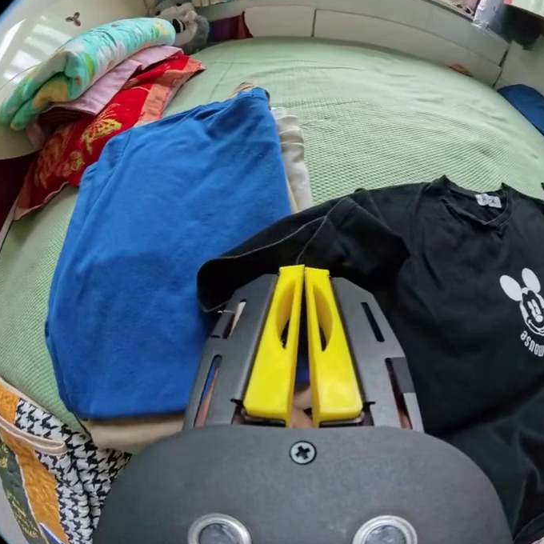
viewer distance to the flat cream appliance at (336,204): Can't see any flat cream appliance
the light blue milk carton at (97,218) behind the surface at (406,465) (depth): Not in the image
